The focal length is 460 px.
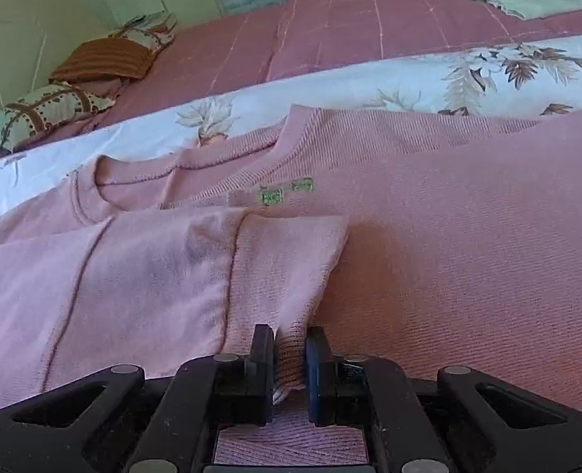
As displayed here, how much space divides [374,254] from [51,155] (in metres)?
0.359

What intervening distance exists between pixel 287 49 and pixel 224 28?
0.666 metres

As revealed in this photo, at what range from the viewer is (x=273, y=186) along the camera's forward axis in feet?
0.845

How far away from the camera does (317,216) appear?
0.766 feet

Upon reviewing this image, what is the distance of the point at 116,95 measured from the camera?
1441 mm

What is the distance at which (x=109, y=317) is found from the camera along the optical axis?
0.726ft

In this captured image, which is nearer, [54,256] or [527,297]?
[527,297]

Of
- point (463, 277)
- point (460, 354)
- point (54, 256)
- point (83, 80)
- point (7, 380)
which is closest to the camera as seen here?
point (460, 354)

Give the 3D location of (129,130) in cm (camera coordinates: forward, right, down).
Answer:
(39.6, -14.7, -9.6)

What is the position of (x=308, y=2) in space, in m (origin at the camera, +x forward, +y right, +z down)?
(1.477, 0.061, -0.814)

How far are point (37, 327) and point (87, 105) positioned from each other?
1.266m

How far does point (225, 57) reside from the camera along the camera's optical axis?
141.1cm

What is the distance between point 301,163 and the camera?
28.0 cm

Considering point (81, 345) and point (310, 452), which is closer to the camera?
point (310, 452)

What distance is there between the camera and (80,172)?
1.162ft

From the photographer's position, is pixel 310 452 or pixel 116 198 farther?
pixel 116 198

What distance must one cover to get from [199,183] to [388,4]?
3.945 feet

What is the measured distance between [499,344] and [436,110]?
186 mm

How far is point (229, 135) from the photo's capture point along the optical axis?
0.336 meters

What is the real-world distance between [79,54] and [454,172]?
172.6cm

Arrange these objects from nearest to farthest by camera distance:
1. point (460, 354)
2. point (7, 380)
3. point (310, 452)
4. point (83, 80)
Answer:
point (310, 452), point (460, 354), point (7, 380), point (83, 80)

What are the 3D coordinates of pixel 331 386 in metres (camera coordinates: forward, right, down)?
(0.095, 0.009, 0.032)

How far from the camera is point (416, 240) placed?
0.204 m
